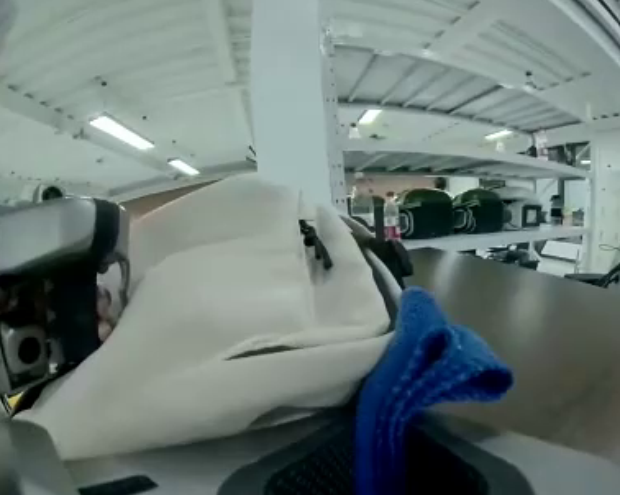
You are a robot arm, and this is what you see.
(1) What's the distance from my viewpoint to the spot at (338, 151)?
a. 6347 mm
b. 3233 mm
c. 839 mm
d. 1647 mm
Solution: c
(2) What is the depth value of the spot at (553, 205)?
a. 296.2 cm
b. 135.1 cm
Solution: b
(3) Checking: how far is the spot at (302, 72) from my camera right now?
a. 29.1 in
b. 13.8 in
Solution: a
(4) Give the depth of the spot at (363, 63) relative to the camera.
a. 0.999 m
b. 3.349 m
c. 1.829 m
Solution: a
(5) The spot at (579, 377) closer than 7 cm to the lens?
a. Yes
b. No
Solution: b
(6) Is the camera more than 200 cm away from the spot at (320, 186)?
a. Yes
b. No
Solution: b
